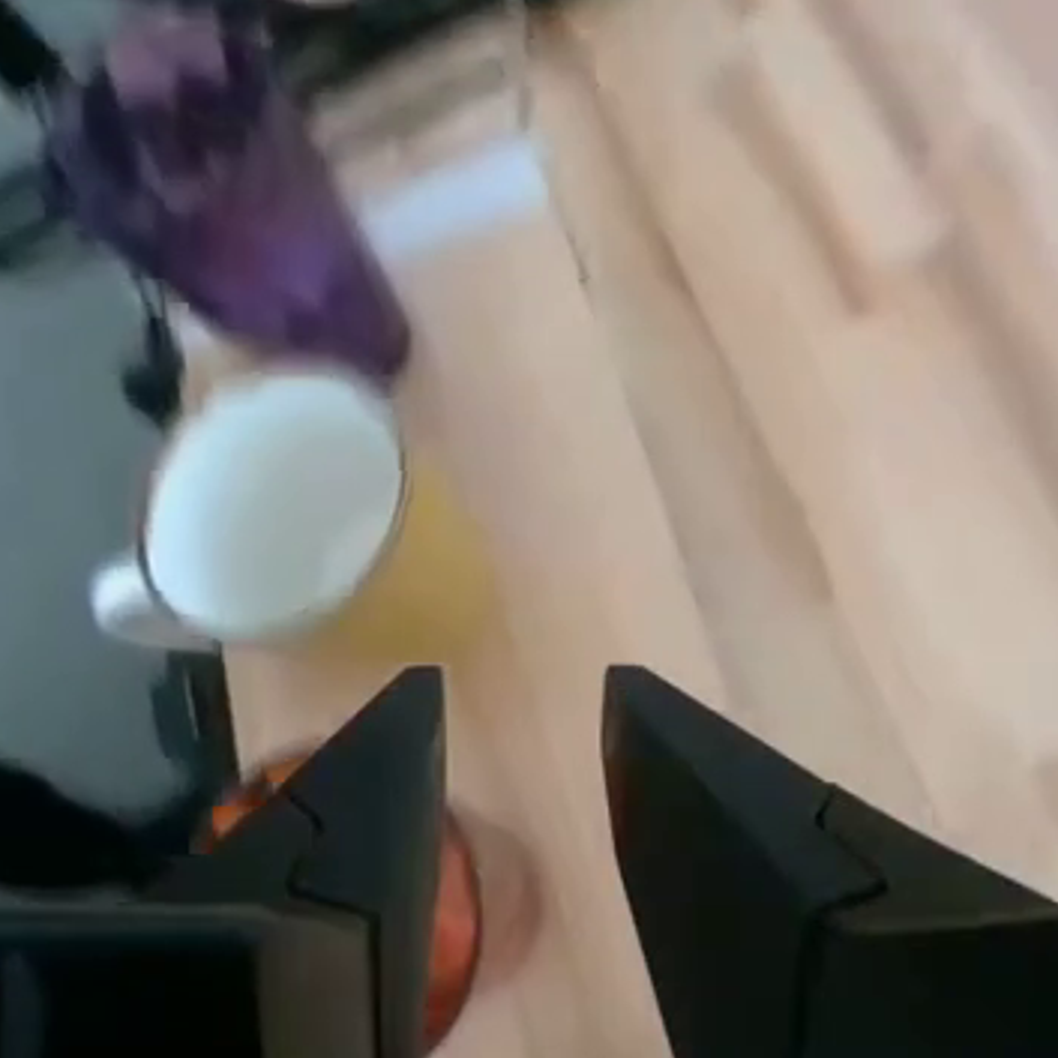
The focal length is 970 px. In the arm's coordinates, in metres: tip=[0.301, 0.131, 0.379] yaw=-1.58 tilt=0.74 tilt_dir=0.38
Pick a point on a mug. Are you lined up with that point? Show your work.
Mug: at (280, 517)
Going straight down, the gripper lands at: (746, 821)
Gap right in the image ≈ -0.113 m
Gap up in the image ≈ 0.081 m
Image right, in the arm's axes = (cos(yaw), sin(yaw)) = (cos(-1.58), sin(-1.58)) = (-0.009, -1.000)
Image up, in the arm's axes = (-sin(yaw), cos(yaw)) = (1.000, -0.009)
Move = gap right × image right + gap up × image up = -0.113 × (-0.009, -1.000) + 0.081 × (1.000, -0.009) = (0.082, 0.112) m
Goal = tip + move = (0.301, 0.131) + (0.082, 0.112) = (0.383, 0.243) m
Distance to move = √(0.082² + 0.112²) = 0.139 m
Lined up (within 0.02 m)? 0.139 ≥ 0.02, so no
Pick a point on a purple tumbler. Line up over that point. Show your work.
Purple tumbler: at (214, 187)
Going straight down, the gripper lands at: (746, 821)
Gap right in the image ≈ -0.139 m
Gap up in the image ≈ 0.197 m
Image right, in the arm's axes = (cos(yaw), sin(yaw)) = (cos(-1.58), sin(-1.58)) = (-0.009, -1.000)
Image up, in the arm's axes = (-sin(yaw), cos(yaw)) = (1.000, -0.009)
Move = gap right × image right + gap up × image up = -0.139 × (-0.009, -1.000) + 0.197 × (1.000, -0.009) = (0.198, 0.137) m
Goal = tip + move = (0.301, 0.131) + (0.198, 0.137) = (0.499, 0.268) m
Distance to move = √(0.198² + 0.137²) = 0.241 m
Lined up to begin with (within 0.02 m)? 0.241 ≥ 0.02, so no
